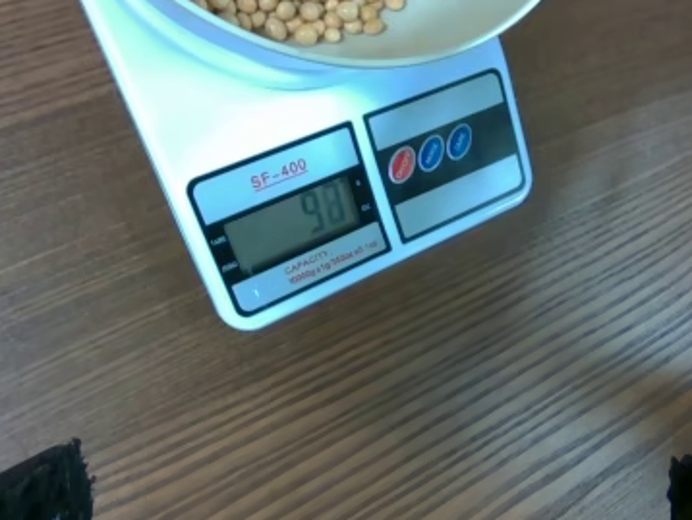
Compared with the jaws, is the display on the left or the right? left
How far ahead along the tool axis is the display from the TCP? 15.0 cm
Along the gripper's pointing direction, how far is the fingertip plane from the scale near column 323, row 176? 16.2 cm
Camera view: the scale left or right of the gripper? left
